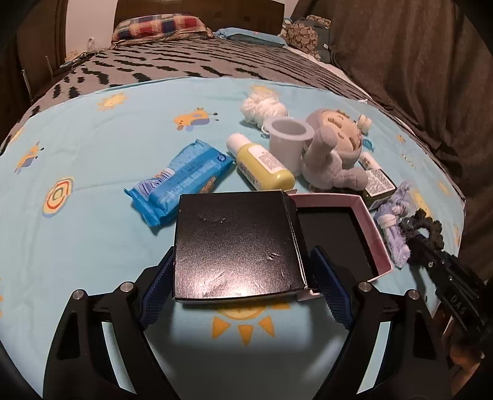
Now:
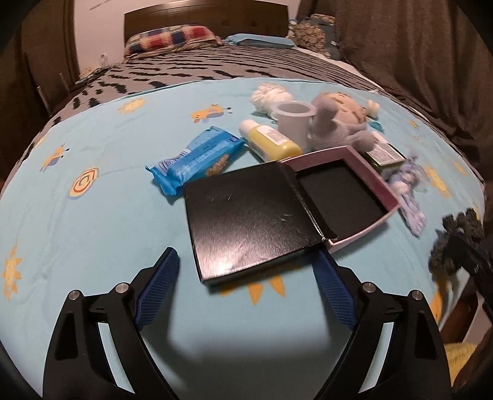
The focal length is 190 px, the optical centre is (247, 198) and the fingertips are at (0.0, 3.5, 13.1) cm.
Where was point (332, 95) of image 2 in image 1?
[330, 114]
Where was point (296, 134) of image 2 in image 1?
[288, 156]
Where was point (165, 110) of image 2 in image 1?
[147, 111]
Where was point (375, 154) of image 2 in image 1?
[367, 184]
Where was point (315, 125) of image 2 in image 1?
[311, 156]
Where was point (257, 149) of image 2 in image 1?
[248, 173]
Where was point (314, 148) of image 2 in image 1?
[308, 178]
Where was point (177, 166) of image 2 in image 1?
[160, 191]
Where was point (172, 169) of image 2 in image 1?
[155, 194]
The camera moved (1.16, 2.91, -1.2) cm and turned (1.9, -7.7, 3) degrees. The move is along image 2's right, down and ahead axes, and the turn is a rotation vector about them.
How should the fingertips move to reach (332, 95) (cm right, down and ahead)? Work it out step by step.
Match in image 1: (330, 114)
Lens distortion: too large to triangulate
Depth ≈ 18.7 cm
Right of the camera ≈ 10.3 cm
Down from the camera ≈ -12.4 cm
Offset = (right, down, depth) - fingertips = (10.3, -12.4, 18.7) - (0.0, 3.5, 13.1) = (10.3, -15.9, 5.6) cm
Between the fingers? no
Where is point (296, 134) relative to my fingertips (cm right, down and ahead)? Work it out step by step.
Match in image 1: (288, 156)
Lens distortion: too large to triangulate
Depth ≈ 17.4 cm
Right of the camera ≈ 4.8 cm
Down from the camera ≈ -6.2 cm
Offset = (right, down, depth) - fingertips = (4.8, -6.2, 17.4) - (0.0, 3.5, 13.1) = (4.8, -9.7, 4.3) cm
Between the fingers? no
